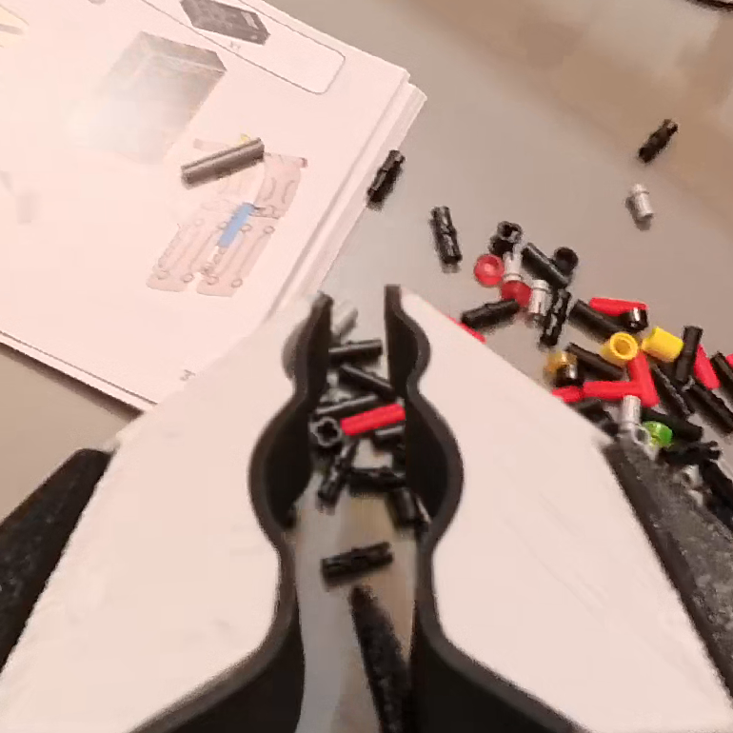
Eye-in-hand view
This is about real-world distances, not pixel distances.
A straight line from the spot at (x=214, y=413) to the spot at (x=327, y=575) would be 3.2 in long.
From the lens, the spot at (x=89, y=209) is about 7.6 in away.
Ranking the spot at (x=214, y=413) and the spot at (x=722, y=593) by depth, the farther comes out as the spot at (x=214, y=413).
